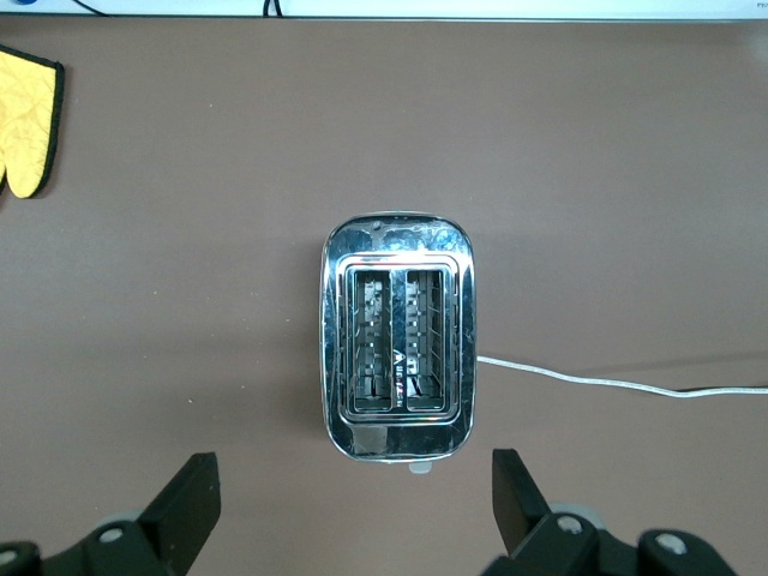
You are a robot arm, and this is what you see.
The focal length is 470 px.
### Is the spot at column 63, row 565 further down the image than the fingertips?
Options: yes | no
yes

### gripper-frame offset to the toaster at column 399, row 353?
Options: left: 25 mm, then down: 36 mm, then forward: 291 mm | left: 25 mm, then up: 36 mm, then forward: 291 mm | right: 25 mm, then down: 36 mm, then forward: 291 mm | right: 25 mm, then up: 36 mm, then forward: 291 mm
right: 25 mm, then down: 36 mm, then forward: 291 mm

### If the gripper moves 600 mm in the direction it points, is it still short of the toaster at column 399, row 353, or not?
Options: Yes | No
No

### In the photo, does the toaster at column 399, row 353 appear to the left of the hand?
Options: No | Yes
No

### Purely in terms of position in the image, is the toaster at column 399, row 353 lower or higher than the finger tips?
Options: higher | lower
higher

